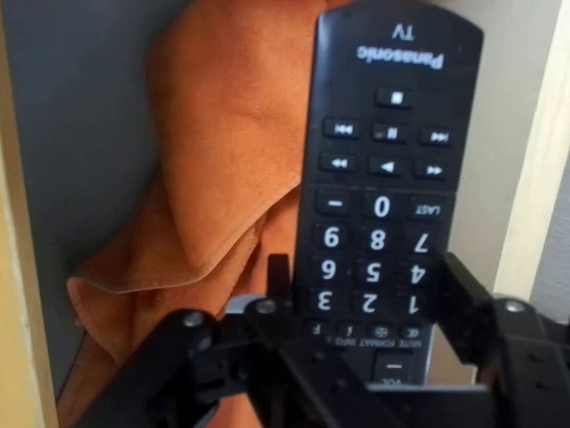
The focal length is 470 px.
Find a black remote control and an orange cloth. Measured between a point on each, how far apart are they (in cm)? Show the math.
Black remote control: pixel (397, 48), depth ≈ 13.7 cm
Orange cloth: pixel (182, 260), depth ≈ 34.2 cm
Gap in the image plane ≈ 12.7 cm
Depth gap = 34.2 - 13.7 = 20.5 cm
Straight-line distance = sqrt(gap in the image plane^2 + depth gap^2) = sqrt(12.7^2 + 20.5^2) = 24.1 cm
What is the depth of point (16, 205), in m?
0.152
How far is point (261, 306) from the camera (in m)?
0.124
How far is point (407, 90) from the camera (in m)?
0.140
